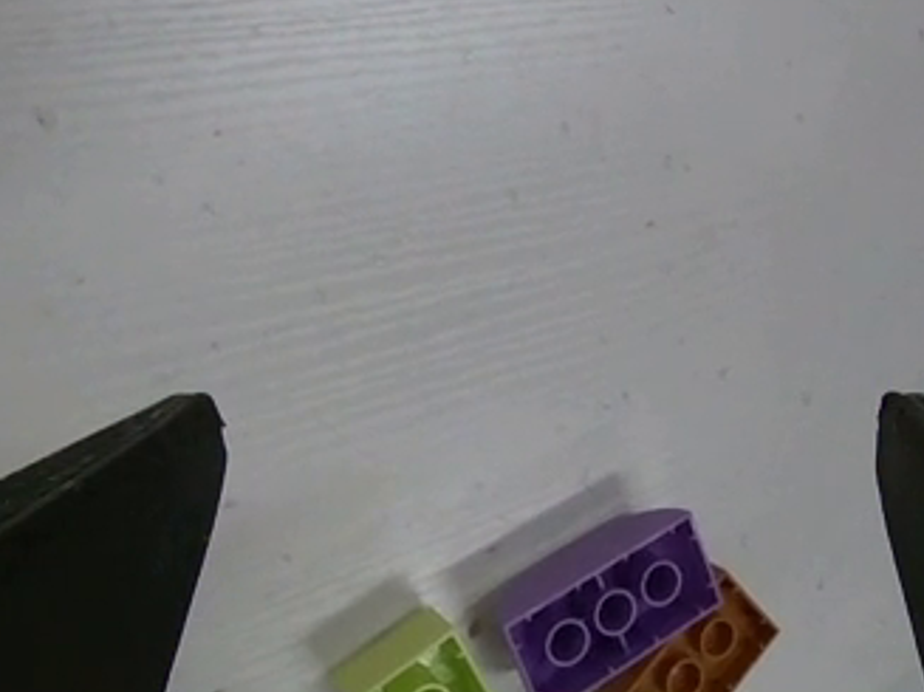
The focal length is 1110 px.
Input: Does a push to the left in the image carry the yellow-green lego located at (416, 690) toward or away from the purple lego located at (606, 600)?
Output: Away from
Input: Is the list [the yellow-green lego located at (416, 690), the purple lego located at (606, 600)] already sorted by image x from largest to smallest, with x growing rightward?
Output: No
